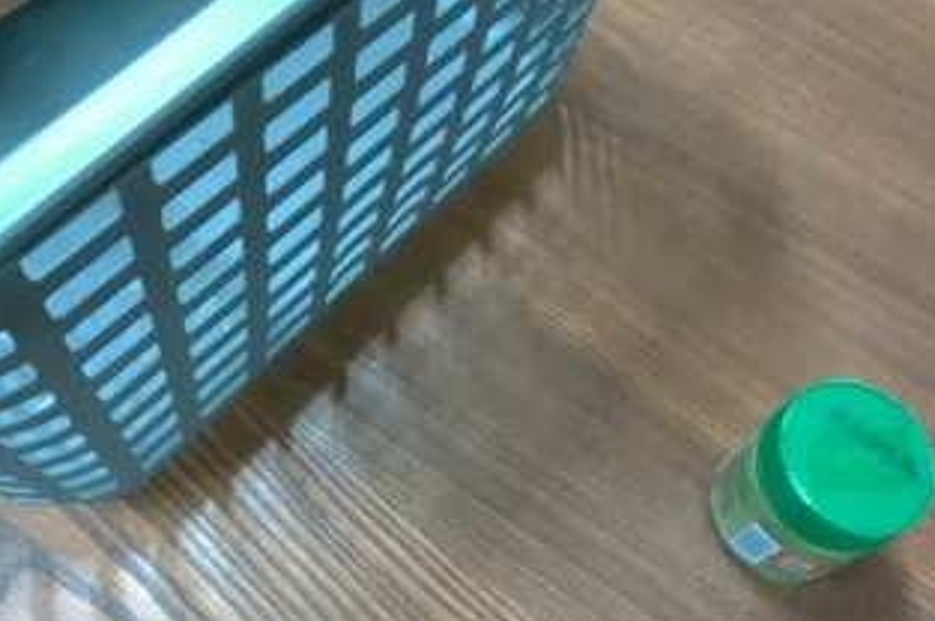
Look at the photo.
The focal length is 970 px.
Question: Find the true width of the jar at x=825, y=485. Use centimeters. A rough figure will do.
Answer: 6cm.

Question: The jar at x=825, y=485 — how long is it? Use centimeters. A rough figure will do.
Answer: 10cm.

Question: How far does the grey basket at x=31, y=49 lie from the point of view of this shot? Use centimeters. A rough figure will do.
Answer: 51cm.

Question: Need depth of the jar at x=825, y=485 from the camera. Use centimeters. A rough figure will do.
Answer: 37cm.

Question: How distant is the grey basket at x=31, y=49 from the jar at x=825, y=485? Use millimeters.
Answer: 441mm.

